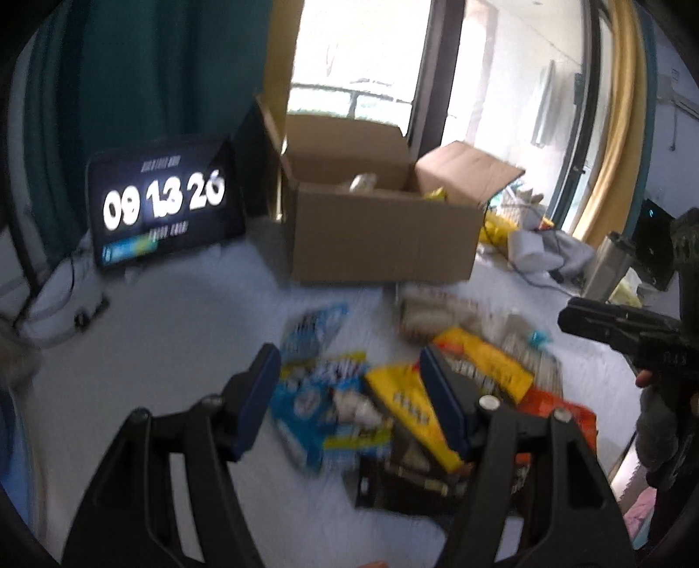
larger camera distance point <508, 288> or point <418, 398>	point <508, 288>
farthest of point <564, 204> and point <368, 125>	point <564, 204>
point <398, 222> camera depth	30.9 cm
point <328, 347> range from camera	27.3 cm
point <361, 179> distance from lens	36.9 cm
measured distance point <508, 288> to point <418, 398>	34.5 cm
